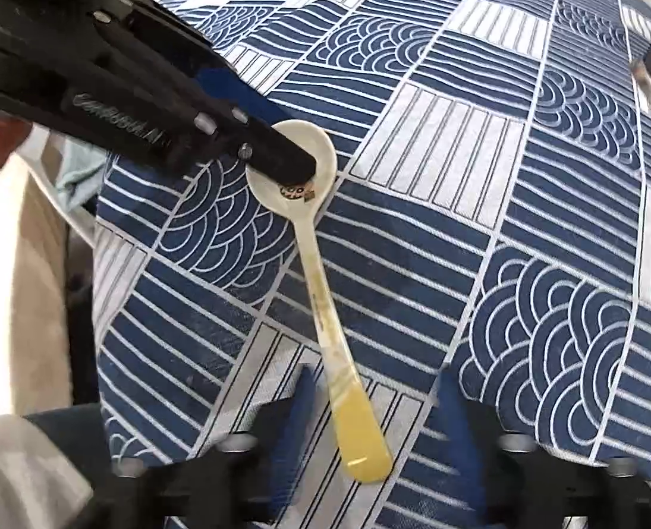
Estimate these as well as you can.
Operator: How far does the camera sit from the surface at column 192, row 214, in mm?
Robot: Estimated at 175 millimetres.
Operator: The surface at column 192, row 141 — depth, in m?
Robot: 0.088 metres from the camera.
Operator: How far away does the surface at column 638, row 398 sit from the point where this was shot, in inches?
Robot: Close to 4.0 inches.
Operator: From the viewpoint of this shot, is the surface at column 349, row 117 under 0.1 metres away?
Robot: no
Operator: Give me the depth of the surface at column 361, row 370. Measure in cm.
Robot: The camera is 13.2 centimetres from the surface at column 361, row 370.
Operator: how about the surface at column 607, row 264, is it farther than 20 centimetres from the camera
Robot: no
